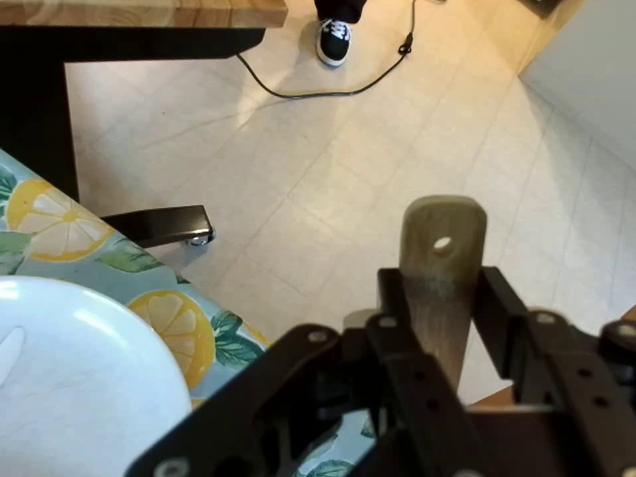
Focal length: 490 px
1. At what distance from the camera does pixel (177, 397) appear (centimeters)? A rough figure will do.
33 cm
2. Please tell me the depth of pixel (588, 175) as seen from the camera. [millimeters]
2042 mm
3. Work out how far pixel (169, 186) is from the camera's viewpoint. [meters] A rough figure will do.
1.31 m
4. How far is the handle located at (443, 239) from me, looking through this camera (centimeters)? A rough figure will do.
16 cm
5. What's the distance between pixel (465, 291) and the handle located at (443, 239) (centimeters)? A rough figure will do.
2 cm
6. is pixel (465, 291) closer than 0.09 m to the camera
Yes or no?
no
